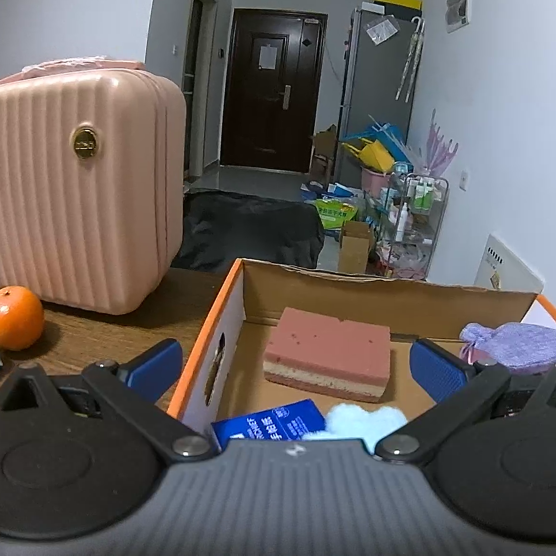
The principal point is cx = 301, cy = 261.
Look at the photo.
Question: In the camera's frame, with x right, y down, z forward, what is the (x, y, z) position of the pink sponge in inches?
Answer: (0.8, 3.1, 10.9)

